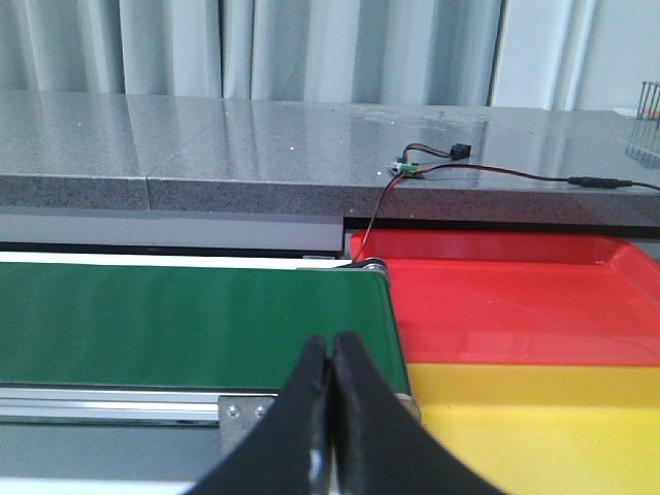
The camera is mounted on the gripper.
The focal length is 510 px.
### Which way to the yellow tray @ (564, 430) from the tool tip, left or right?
right

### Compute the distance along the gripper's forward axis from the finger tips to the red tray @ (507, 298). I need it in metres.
0.372 metres

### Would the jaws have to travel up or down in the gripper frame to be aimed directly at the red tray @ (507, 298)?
down

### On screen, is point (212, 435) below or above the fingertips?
below

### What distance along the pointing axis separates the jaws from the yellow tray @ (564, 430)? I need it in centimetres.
19.0 centimetres

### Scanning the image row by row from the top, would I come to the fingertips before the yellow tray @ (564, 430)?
yes

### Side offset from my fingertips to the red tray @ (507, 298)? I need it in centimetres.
right by 18.0 centimetres

